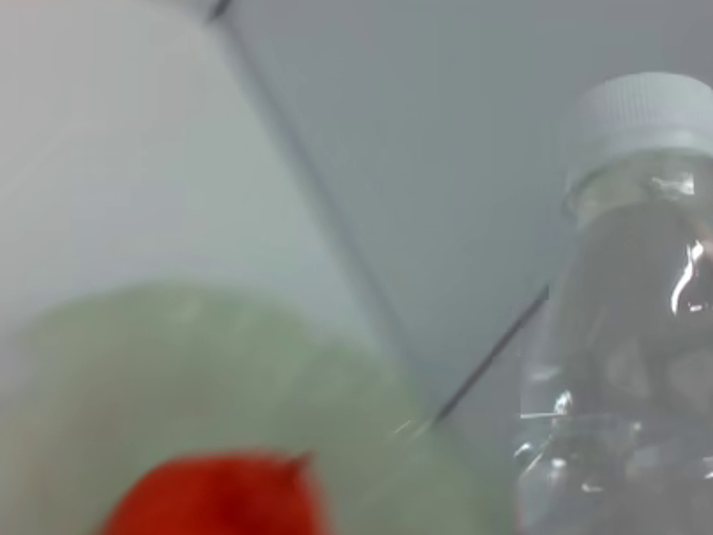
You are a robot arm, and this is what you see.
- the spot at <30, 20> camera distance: 690 mm
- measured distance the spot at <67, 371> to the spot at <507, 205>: 271 mm
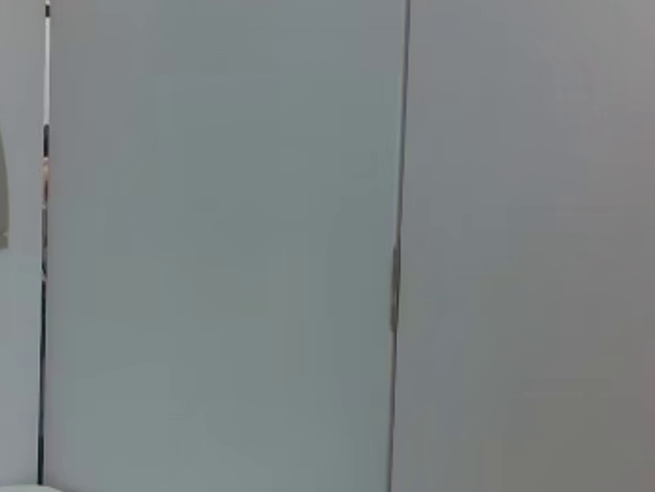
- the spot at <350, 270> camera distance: 678 mm
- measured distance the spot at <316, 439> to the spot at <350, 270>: 109 mm
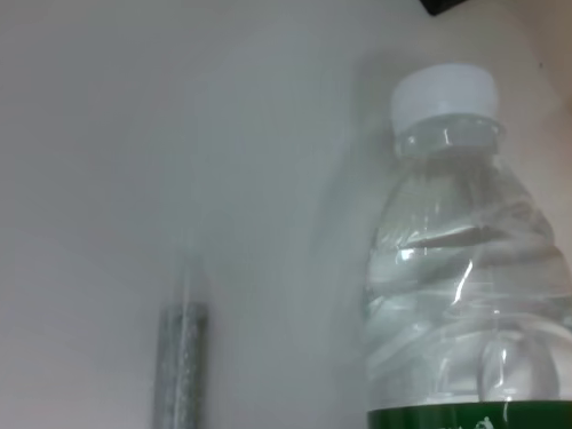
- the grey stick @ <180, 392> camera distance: 202 mm
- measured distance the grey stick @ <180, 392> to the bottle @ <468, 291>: 87 mm
